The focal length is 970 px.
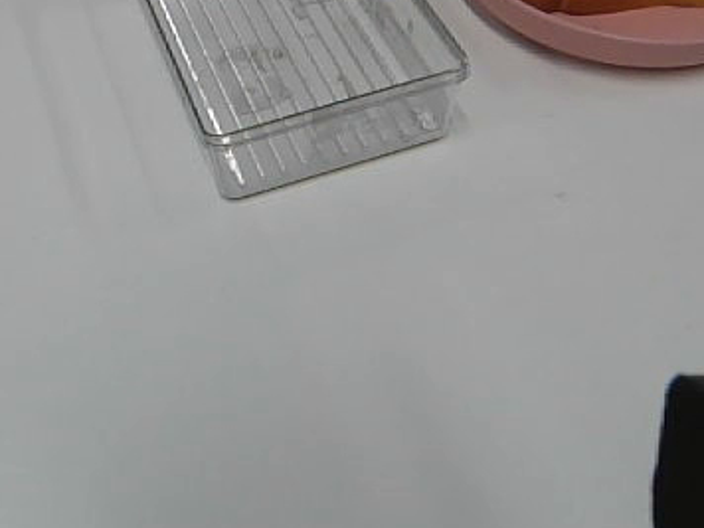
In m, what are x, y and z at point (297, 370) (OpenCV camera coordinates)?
(-0.023, 0.045, 0.413)

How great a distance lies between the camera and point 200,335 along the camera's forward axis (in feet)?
1.387

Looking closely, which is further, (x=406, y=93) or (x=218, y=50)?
(x=218, y=50)

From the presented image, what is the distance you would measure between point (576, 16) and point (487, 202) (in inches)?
5.79

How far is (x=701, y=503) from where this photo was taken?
4.49 inches

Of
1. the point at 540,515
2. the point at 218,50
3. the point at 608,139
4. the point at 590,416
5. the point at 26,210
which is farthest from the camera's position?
the point at 218,50

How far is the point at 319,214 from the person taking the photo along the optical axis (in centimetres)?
46.5

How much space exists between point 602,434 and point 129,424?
7.41 inches

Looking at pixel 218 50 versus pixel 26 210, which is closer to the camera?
pixel 26 210

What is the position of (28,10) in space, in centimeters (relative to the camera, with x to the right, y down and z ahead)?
(-19.0, -14.9, 55.7)

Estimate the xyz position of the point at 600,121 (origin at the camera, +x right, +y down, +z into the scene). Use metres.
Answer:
(0.127, -0.073, 0.505)

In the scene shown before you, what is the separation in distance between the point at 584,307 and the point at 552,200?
62 mm

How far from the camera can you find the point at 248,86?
0.519m

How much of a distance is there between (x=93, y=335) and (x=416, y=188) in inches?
6.60

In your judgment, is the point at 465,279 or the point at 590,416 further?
the point at 465,279

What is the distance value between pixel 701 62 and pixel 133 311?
0.317 m

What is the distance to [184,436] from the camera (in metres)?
0.394

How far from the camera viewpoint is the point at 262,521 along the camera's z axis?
1.225 feet

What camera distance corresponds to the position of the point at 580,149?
0.492 m

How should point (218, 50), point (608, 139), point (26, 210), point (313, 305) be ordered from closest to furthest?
point (313, 305) → point (26, 210) → point (608, 139) → point (218, 50)

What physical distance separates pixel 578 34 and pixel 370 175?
5.35 inches

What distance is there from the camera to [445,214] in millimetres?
466

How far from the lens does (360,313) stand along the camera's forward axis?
0.431m
